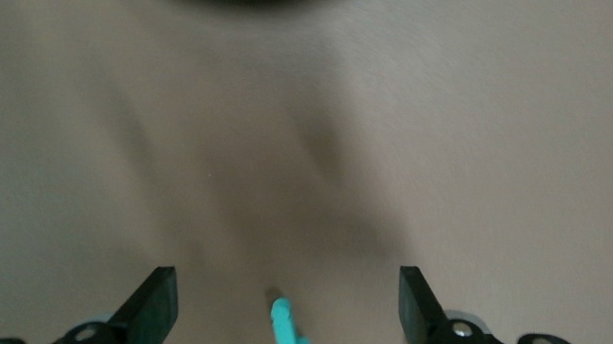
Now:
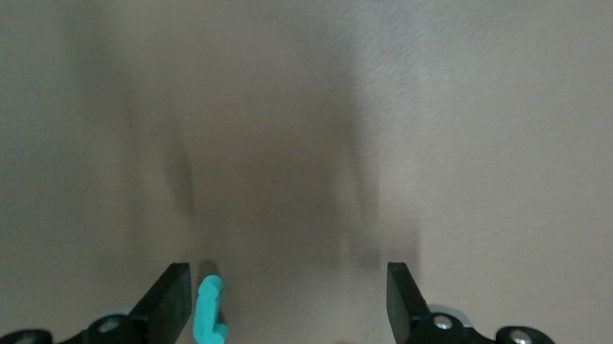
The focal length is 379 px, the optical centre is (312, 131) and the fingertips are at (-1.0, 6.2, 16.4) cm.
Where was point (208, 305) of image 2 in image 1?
[284, 325]
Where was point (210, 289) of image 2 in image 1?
[281, 311]
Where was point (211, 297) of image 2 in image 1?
[285, 317]
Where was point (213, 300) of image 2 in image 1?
[287, 319]
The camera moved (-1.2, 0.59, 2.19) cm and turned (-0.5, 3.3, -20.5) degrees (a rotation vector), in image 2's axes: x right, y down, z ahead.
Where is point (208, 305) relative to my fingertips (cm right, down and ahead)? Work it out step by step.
Same point in image 1: (284, 325)
Lens distortion: small, but the shift is too small to rely on once the turn is undone
Depth ≈ 17.0 cm
Right of the camera = (x - centre x) * depth / focal length = (208 - 312) * 17.0 / 379 = -4.7 cm
Down from the camera = (y - centre y) * depth / focal length = (305 - 131) * 17.0 / 379 = 7.8 cm
Offset = (right, down, depth) - fingertips = (-4.7, 7.8, 17.0) - (-1.0, 6.2, 16.4) = (-3.7, 1.6, 0.6) cm
If I closed now, would that point be between the fingertips? maybe
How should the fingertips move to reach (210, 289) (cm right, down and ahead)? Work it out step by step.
Same point in image 1: (281, 311)
Lens distortion: small, but the shift is too small to rely on once the turn is undone
Depth ≈ 17.1 cm
Right of the camera = (x - centre x) * depth / focal length = (210 - 312) * 17.1 / 379 = -4.6 cm
Down from the camera = (y - centre y) * depth / focal length = (289 - 131) * 17.1 / 379 = 7.1 cm
Offset = (right, down, depth) - fingertips = (-4.6, 7.1, 17.1) - (-1.0, 6.2, 16.4) = (-3.6, 0.9, 0.7) cm
If I closed now, would that point be between the fingertips? maybe
